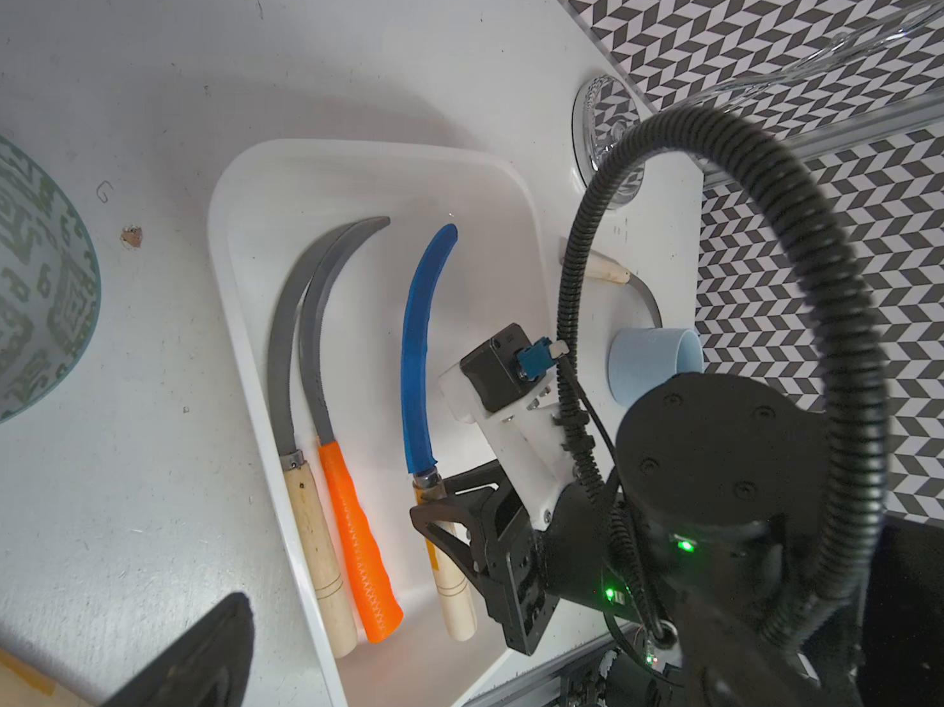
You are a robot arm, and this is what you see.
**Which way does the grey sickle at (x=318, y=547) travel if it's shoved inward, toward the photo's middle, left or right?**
Right.

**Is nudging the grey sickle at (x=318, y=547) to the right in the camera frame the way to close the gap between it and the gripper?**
Yes.

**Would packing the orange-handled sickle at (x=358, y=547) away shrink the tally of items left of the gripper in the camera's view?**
Yes.

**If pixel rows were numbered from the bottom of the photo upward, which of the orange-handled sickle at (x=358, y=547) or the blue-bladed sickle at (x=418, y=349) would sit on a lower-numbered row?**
The orange-handled sickle.

